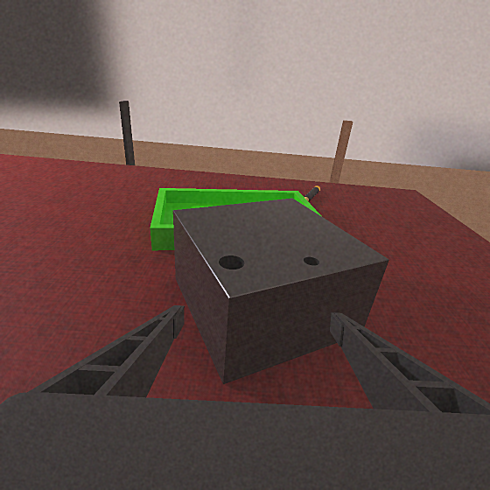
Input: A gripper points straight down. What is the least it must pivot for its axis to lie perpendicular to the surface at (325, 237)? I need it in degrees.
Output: 0 deg
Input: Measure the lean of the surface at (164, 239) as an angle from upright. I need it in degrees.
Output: 0 deg
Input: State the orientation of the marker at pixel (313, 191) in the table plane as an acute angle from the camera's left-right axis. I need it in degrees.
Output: 63 deg
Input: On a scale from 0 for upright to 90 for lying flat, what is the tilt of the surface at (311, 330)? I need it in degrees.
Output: 0 deg
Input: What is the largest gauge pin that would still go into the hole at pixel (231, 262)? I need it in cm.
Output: 1.6cm
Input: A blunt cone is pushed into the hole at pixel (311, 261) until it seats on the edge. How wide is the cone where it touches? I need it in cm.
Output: 1.0cm
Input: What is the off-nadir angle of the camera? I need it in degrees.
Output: 61 deg
